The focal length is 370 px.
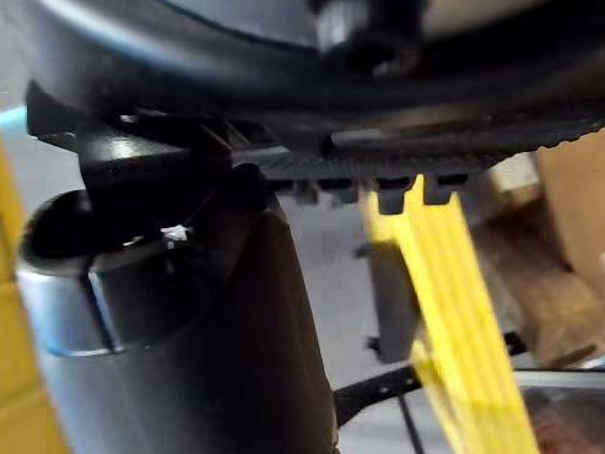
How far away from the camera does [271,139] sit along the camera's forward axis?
0.066 m

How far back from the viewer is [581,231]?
50.0 cm

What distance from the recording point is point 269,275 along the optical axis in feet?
0.229

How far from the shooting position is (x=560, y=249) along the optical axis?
511 mm

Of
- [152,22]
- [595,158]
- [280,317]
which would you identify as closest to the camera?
[152,22]

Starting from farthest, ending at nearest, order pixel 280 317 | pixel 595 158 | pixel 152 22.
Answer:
pixel 595 158 > pixel 280 317 > pixel 152 22

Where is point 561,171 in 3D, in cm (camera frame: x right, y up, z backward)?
(35.8, 7.7, -48.9)

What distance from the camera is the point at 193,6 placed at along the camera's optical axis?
0.050 meters

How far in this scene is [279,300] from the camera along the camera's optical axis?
71 millimetres

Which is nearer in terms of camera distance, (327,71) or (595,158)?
(327,71)

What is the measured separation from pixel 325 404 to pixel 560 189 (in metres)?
0.550

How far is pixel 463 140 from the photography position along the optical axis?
6.2cm

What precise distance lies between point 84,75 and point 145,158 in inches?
0.58

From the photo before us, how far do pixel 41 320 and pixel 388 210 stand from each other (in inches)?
3.29

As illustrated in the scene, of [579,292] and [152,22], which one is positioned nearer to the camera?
[152,22]

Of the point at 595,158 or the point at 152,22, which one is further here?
the point at 595,158

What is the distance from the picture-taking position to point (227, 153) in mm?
70

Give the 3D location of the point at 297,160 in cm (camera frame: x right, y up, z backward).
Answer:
(-0.1, 1.3, -7.3)

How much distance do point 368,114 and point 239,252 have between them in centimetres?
3.1

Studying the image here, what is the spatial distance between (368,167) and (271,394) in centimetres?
4.6

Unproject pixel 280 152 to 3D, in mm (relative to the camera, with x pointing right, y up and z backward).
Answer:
(-4, 14, -71)

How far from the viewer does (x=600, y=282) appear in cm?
50.8

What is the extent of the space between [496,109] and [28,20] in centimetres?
6.7
